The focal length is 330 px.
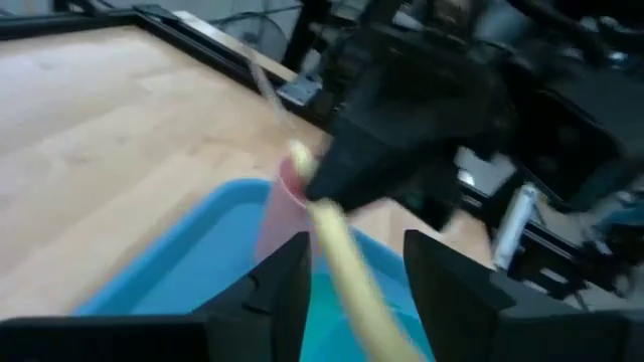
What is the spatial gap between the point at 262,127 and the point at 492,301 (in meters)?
0.480

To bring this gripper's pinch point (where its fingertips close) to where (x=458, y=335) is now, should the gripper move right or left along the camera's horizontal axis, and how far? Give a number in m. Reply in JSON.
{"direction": "right", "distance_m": 0.020}

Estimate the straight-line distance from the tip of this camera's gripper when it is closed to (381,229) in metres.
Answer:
0.349

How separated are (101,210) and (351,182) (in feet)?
0.867

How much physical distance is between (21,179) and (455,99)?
0.347m

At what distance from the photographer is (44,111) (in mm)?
345

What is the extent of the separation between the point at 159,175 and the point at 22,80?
196 mm

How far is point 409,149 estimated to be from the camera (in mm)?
134

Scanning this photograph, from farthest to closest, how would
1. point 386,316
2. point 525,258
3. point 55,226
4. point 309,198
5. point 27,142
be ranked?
1. point 525,258
2. point 27,142
3. point 55,226
4. point 309,198
5. point 386,316

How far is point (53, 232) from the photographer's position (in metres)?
0.255

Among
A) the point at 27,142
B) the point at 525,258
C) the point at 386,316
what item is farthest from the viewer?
the point at 525,258

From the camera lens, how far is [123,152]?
34.9 centimetres

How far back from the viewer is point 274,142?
49.3 cm

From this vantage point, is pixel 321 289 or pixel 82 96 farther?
pixel 82 96

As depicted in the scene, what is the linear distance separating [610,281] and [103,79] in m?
0.904

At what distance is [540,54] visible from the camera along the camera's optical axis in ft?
0.466

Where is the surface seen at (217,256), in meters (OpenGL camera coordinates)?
(-0.099, -0.067, -0.302)

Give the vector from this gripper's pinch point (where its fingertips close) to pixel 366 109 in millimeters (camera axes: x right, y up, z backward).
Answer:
(8, 51, -28)

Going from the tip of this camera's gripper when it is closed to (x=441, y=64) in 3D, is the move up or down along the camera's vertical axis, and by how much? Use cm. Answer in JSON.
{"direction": "up", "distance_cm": 6.5}

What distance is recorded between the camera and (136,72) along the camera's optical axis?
0.470 m

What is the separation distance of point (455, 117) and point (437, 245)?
0.205 feet

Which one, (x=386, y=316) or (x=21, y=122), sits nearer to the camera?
(x=386, y=316)

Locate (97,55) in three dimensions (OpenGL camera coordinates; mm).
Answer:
(-324, 184, -460)

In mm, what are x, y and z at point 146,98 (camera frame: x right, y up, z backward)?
(-241, 118, -438)

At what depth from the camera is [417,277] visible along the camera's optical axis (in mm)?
94

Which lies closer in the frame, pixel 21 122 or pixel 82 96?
pixel 21 122

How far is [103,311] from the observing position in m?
0.215
